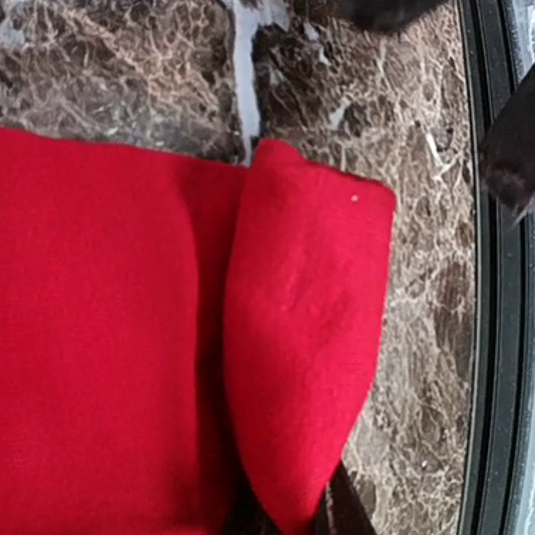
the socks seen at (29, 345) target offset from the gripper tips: 4 centimeters to the left, 4 centimeters up, 1 centimeter back.
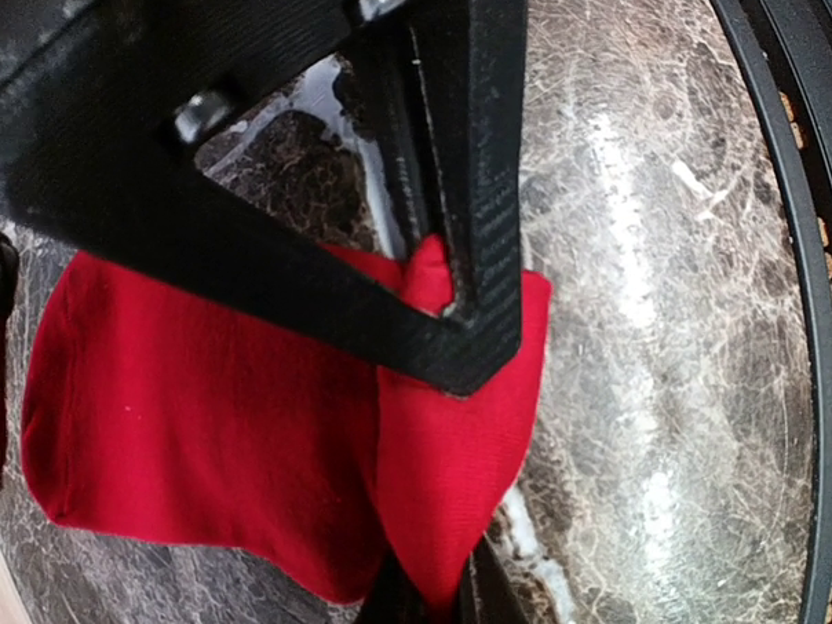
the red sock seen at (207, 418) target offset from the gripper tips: 6 centimeters to the left, 1 centimeter up, 2 centimeters forward.
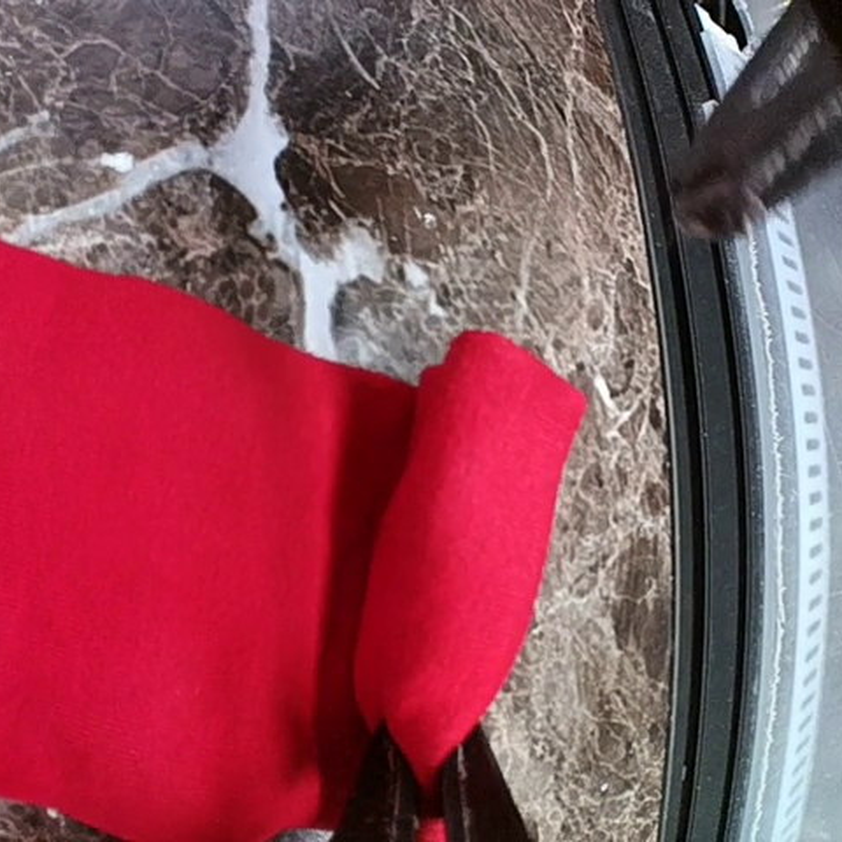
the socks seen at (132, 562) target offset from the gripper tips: 4 centimeters to the left, 4 centimeters up, 0 centimeters back.
